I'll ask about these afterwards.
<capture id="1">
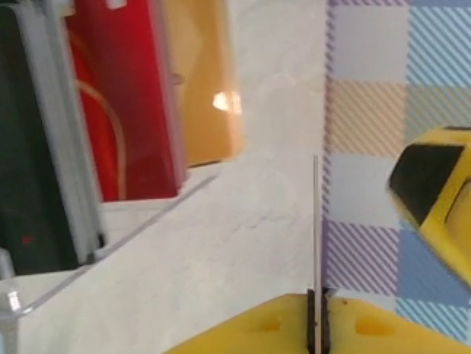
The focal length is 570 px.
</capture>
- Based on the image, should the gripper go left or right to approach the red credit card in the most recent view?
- left
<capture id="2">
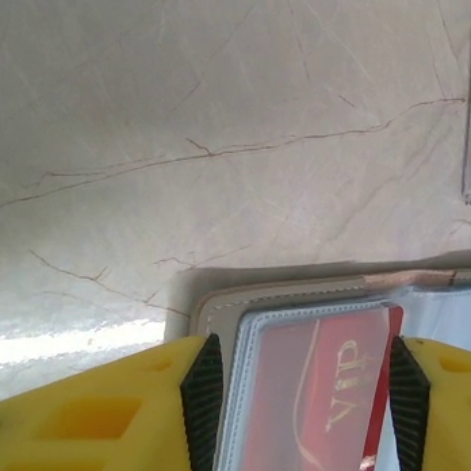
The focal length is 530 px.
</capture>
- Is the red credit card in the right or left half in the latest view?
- right
